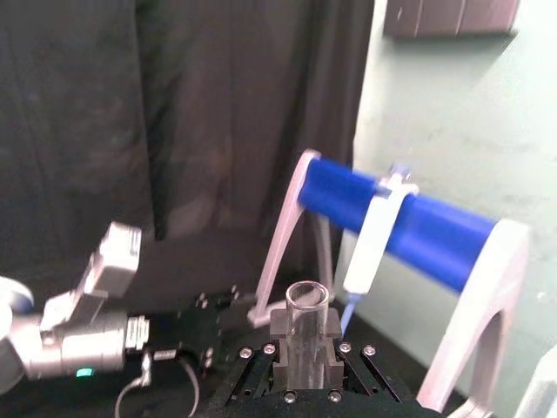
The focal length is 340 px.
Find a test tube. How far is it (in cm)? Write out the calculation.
Position in the image: (302, 330)
Endpoints: (286, 335), (325, 335)
Size in the image = 325 − 286 = 39 px
Real size ≈ 1.6 cm
Distance = focal length × real size / size in the image = 340 × 1.6 / 39 = 13.9 cm
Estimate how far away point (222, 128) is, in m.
0.770
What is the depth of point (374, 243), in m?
0.354
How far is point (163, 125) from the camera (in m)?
0.702
